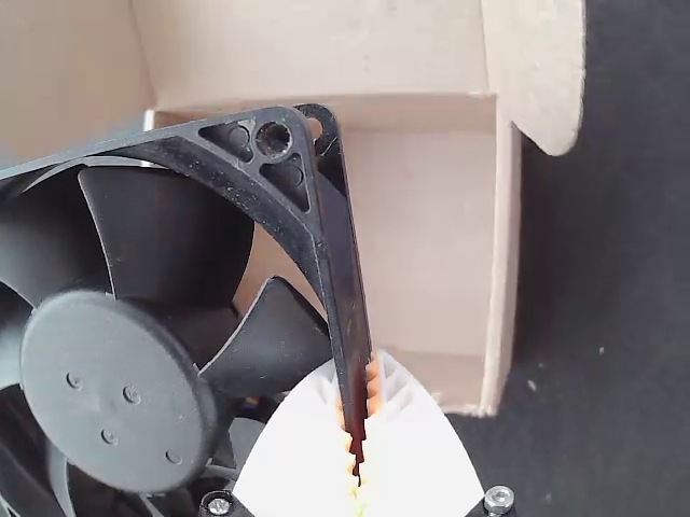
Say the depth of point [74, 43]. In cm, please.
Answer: I'd say 21.5 cm.
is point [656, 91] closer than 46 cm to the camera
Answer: Yep.
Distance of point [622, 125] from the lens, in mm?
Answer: 285 mm or so.
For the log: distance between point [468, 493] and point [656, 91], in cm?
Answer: I'd say 26.9 cm.
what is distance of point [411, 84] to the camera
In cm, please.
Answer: 22.6 cm from the camera.
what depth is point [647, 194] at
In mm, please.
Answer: Approximately 282 mm.
